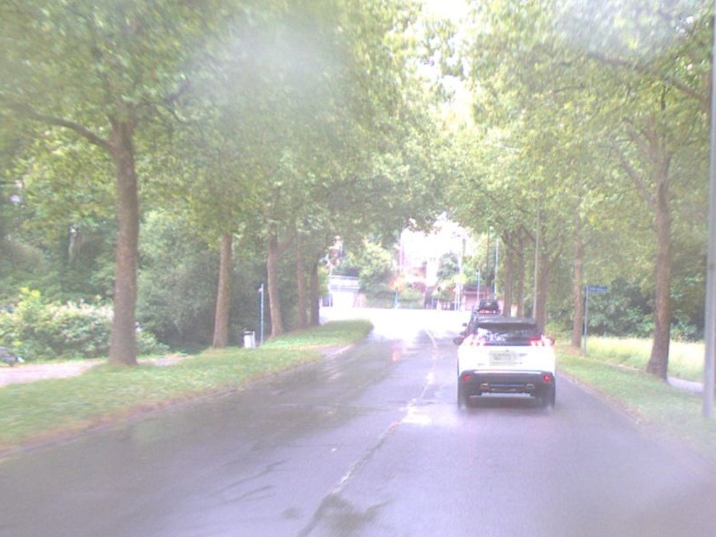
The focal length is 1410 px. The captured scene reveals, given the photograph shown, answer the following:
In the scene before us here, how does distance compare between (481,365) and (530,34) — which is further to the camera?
(530,34)

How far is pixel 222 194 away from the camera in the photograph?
139 feet

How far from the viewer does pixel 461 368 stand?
24329mm

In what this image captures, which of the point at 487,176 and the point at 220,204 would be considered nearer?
the point at 220,204

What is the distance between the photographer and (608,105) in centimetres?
3314

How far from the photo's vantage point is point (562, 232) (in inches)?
3028

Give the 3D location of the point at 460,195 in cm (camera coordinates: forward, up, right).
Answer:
(7770, 385, 560)

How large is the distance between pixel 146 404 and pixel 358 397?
4.56m

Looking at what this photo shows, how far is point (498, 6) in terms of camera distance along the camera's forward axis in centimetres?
2522

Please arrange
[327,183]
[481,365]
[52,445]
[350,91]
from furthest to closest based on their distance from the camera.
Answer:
[327,183]
[350,91]
[481,365]
[52,445]

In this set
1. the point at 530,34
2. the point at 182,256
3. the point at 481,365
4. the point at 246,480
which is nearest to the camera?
the point at 246,480

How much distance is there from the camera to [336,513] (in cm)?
1057

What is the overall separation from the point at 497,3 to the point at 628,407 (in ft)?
24.3

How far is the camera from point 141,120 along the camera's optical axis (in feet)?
120

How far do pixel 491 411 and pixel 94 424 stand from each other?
6603 millimetres

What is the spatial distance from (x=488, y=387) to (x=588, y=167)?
26492 millimetres

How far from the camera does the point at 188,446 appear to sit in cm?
1646

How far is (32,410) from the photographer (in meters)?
19.2

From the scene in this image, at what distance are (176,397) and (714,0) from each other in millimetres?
10995

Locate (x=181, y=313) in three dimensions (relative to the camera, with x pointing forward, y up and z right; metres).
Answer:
(74.02, -2.24, -8.91)

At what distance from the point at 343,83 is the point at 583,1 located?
15.4 meters

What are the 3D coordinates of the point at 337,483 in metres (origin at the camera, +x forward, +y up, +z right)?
(12.83, -1.85, -0.18)

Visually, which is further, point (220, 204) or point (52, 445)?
point (220, 204)
